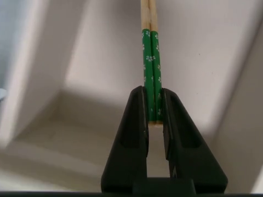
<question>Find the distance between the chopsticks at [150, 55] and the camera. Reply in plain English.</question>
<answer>Roughly 5.5 inches from the viewpoint.</answer>
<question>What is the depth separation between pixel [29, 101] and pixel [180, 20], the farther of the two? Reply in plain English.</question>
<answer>3.4 inches more distance.</answer>
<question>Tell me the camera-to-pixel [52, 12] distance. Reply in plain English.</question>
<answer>9.1 inches from the camera.</answer>
